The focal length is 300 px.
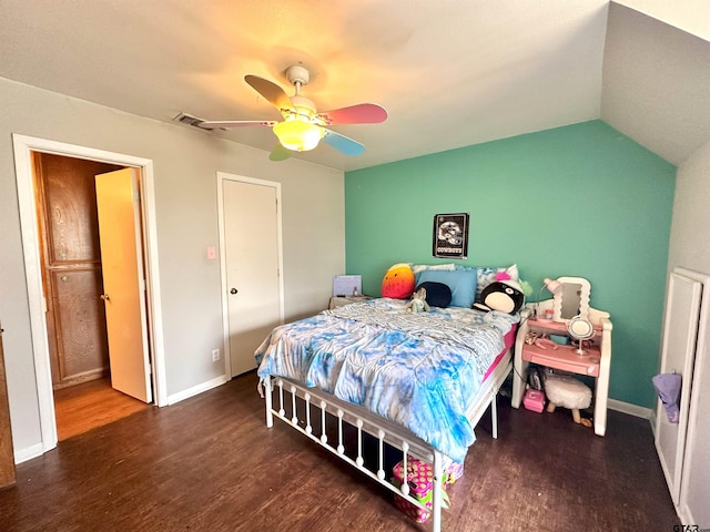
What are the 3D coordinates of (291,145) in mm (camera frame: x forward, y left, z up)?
(1665, 356, 673)

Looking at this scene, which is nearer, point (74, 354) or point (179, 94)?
point (179, 94)

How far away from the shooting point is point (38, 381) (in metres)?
1.98

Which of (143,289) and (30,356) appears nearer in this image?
(30,356)

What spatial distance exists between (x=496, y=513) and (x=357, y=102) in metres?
2.62

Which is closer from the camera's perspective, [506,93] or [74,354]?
[506,93]

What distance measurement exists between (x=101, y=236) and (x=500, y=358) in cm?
367

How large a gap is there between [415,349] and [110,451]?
2.18 meters

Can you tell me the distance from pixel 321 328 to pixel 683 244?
2.40 m

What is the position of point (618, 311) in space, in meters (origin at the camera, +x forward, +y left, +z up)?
(2.44, -2.15, -0.38)

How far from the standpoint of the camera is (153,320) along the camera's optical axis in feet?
8.22

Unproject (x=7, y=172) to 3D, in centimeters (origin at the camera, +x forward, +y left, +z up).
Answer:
(182, 212, 57)

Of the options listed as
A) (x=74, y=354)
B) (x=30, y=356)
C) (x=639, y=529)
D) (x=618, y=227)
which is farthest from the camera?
(x=74, y=354)

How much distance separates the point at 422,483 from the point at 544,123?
2.80 m

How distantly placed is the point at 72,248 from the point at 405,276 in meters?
3.41

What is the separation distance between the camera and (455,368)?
5.09 feet

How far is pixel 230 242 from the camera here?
2990 millimetres

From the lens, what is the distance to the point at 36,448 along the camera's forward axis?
1.98 m

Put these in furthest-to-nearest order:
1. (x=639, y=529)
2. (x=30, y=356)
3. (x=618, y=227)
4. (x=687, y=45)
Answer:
(x=618, y=227)
(x=30, y=356)
(x=639, y=529)
(x=687, y=45)

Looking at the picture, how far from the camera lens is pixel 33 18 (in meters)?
1.31

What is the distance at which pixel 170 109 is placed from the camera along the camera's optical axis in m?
2.22

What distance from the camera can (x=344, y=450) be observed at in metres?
2.02

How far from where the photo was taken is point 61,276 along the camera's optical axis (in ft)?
9.65
